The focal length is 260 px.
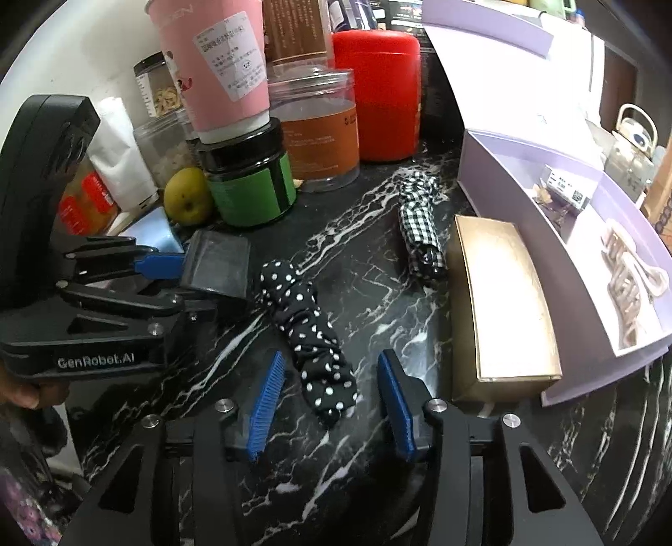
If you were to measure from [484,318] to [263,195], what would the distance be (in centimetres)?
17.0

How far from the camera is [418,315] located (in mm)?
143

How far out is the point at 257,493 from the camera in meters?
0.09

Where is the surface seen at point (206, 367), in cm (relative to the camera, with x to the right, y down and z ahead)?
(-7.3, 4.8, 13.5)

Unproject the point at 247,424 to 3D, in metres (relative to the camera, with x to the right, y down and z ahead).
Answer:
(-0.025, 0.042, 0.068)

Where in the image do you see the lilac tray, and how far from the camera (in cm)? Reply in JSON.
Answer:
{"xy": [475, 167], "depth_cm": 18.5}

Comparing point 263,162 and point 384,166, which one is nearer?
point 263,162

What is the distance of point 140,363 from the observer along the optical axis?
76 mm

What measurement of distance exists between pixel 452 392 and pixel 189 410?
0.14 m

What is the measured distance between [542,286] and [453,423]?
10.2 centimetres

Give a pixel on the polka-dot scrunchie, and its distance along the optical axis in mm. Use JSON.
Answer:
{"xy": [311, 336], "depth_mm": 124}

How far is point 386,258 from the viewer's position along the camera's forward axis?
0.17 metres

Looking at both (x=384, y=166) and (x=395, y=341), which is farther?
(x=384, y=166)

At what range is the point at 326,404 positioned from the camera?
0.11 meters

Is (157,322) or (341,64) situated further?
(341,64)

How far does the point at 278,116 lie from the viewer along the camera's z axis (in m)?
0.17

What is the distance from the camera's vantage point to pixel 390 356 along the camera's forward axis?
0.11 metres

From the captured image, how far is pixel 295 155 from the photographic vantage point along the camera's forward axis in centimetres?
20.1

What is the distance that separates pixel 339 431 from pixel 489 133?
27.1cm
